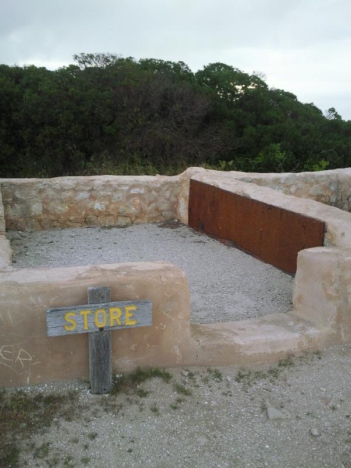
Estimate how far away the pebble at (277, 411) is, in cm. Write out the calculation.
Edges: (262, 402), (289, 418)
Actual span ≈ 18.5 cm
Span in the image = sqrt((289 - 262)^2 + (418 - 402)^2) = 31 px
Focal length ≈ 530 px
Depth = focal length * actual span / span in the image = 530 * 18.5 / 31 = 316.3 cm
